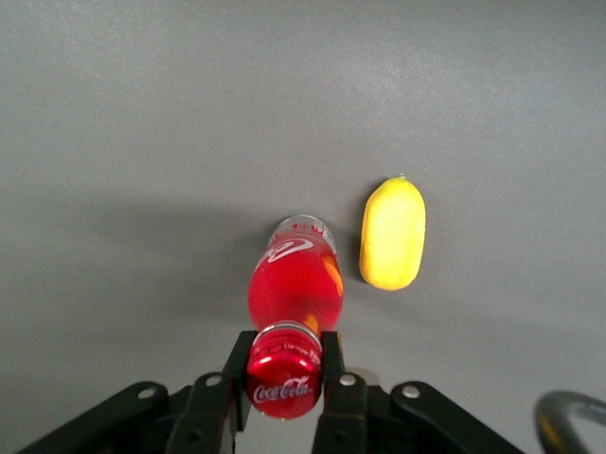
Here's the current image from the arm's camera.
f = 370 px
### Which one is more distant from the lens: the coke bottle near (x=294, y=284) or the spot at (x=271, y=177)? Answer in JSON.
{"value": "spot at (x=271, y=177)"}

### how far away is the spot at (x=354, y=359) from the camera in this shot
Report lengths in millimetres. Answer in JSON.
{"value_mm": 328}

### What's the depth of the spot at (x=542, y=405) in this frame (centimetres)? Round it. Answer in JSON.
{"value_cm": 34}

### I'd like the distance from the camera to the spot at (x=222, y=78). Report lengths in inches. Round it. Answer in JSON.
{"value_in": 11}

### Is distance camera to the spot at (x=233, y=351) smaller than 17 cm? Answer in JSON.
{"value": true}

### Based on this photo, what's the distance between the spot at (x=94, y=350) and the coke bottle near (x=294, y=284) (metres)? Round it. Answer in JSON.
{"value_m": 0.26}

